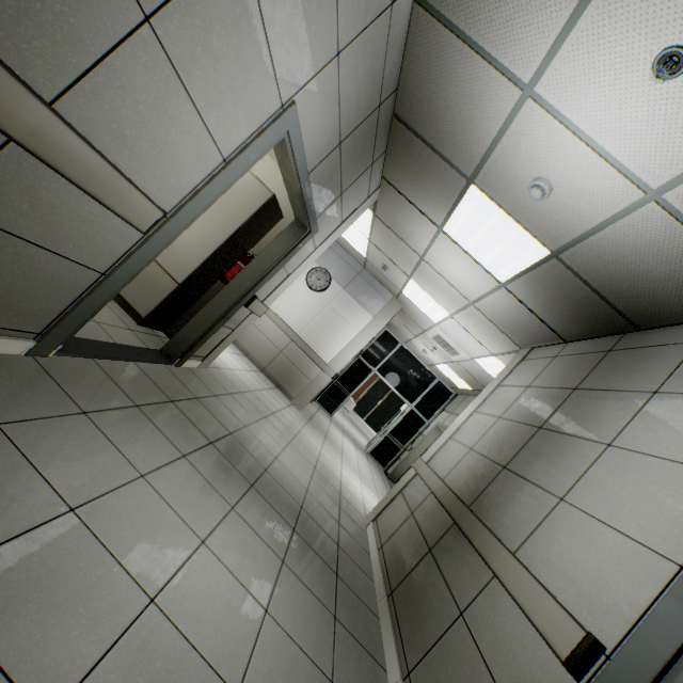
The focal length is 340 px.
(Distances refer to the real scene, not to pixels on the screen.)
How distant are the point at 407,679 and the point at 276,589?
1001 millimetres

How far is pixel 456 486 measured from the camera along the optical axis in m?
3.48

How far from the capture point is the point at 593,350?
339 centimetres

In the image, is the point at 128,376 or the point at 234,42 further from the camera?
the point at 128,376

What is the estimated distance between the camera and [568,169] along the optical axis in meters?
2.35

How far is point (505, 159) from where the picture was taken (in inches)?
105

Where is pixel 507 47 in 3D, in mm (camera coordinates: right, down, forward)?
(998, -1769, 2055)

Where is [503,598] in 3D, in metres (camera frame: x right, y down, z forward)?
(0.96, 1.52, 2.02)

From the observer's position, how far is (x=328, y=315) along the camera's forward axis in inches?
303

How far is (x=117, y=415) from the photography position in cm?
219

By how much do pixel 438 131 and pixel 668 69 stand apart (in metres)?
1.65

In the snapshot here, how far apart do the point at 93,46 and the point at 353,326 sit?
6.61 m

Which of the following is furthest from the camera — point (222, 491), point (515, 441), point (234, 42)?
point (515, 441)

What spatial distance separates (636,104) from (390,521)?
13.8 ft

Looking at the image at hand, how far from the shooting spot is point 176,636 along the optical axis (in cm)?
135

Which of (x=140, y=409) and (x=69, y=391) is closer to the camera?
(x=69, y=391)

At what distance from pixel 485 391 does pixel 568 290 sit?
77.1 inches

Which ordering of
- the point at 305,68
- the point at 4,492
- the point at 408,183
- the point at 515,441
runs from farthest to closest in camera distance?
the point at 408,183 → the point at 515,441 → the point at 305,68 → the point at 4,492

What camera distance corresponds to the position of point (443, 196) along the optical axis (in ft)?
11.9

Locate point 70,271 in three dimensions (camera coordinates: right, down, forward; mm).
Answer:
(-1432, -370, 1808)

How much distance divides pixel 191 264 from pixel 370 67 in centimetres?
257

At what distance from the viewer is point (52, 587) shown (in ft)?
3.77

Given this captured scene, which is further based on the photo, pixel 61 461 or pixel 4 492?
pixel 61 461
